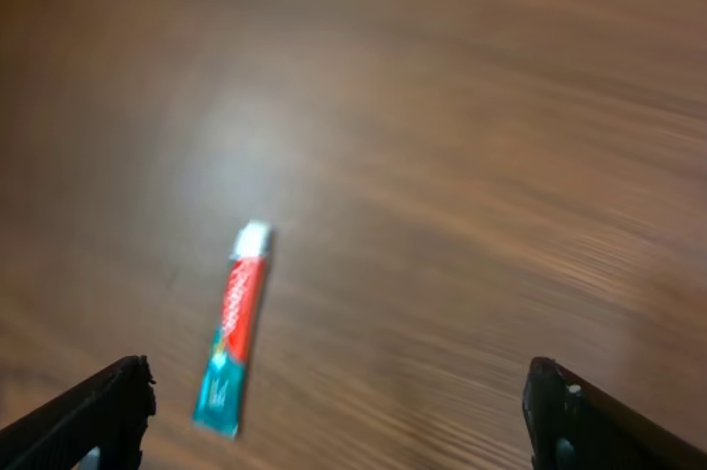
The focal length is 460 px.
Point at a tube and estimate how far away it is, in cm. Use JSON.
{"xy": [234, 332], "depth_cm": 32.2}
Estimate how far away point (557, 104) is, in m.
0.33
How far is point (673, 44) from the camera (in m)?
0.33
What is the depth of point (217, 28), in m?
0.35
